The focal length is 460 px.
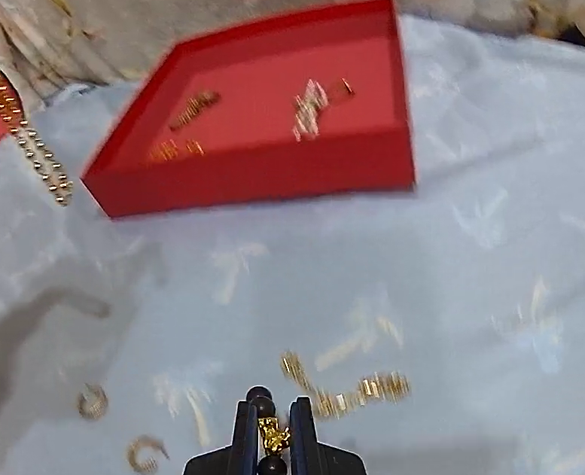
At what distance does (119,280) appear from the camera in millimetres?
300

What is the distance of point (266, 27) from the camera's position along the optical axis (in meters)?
0.463

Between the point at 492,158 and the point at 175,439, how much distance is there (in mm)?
272

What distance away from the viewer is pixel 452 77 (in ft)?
1.253

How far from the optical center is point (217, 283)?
277 mm

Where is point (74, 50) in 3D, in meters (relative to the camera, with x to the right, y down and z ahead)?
(-0.321, -0.295, 0.612)

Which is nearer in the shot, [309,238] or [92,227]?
[309,238]

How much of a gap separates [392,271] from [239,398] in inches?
4.31

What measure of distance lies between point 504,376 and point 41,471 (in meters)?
0.237

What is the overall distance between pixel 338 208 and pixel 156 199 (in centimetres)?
13.4

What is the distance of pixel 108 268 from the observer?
31.2 centimetres

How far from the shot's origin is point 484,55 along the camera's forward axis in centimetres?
38.8

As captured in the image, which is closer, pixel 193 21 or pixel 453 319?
pixel 453 319

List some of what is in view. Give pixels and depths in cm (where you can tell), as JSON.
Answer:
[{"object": "blurred gold chain bracelet", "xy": [370, 388]}, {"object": "dark beaded bracelet", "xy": [272, 470]}, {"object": "red tray", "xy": [257, 184], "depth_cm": 31.3}, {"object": "cloth", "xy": [574, 286], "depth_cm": 22.1}]

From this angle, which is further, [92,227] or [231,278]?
[92,227]

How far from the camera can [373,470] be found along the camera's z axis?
17.2cm

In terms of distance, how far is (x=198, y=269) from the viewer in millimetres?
291

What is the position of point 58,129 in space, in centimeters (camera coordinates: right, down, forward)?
(-29.3, -14.5, 53.0)
